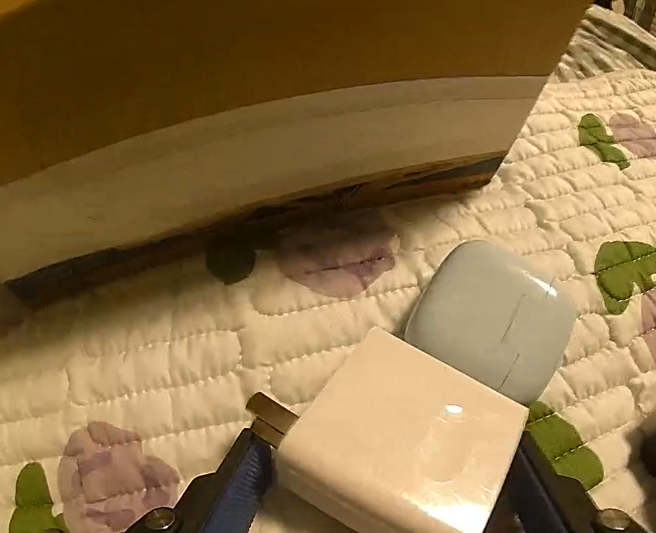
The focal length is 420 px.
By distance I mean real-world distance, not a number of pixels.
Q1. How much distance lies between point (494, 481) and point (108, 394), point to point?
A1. Somewhere around 0.113 metres.

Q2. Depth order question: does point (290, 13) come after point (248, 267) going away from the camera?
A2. No.

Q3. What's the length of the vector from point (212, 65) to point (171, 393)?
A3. approx 0.089 metres

